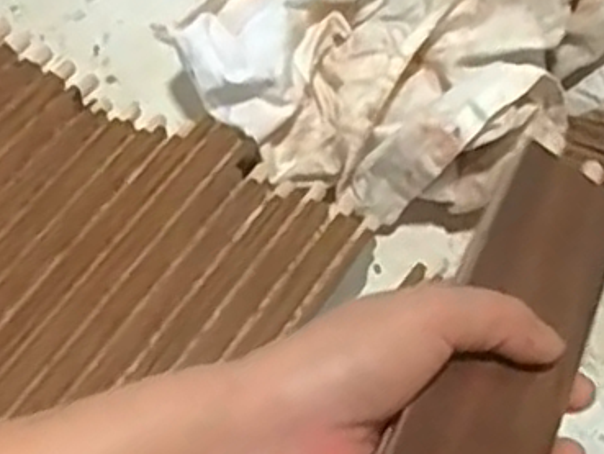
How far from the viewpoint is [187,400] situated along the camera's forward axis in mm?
278

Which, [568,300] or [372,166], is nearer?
[568,300]

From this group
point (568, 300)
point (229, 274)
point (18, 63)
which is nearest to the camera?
point (568, 300)

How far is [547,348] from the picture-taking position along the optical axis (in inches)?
12.66

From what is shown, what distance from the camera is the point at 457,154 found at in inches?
18.70

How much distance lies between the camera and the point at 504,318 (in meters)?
0.31

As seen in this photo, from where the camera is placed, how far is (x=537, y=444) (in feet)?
1.02

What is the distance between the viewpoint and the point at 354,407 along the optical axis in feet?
0.93

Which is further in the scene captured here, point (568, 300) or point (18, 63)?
point (18, 63)

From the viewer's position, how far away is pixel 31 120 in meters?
0.50

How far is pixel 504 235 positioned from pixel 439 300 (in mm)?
64

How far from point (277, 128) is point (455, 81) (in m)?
0.09

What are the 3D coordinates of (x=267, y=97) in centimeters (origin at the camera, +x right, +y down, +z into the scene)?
(-1.7, -6.4, 49.9)

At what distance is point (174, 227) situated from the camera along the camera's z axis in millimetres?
466

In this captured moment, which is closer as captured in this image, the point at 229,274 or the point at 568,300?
the point at 568,300

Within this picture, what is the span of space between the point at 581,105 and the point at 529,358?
0.750 feet

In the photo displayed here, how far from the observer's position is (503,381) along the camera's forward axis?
0.32 metres

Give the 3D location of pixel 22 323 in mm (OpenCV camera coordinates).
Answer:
(-124, 43, 437)

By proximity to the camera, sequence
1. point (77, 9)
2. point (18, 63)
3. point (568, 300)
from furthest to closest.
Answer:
point (77, 9)
point (18, 63)
point (568, 300)

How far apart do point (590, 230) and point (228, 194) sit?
0.581 feet

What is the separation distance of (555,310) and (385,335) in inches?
3.41

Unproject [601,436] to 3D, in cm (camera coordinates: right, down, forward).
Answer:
(14.4, 10.0, 46.6)

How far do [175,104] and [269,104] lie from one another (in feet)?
0.32
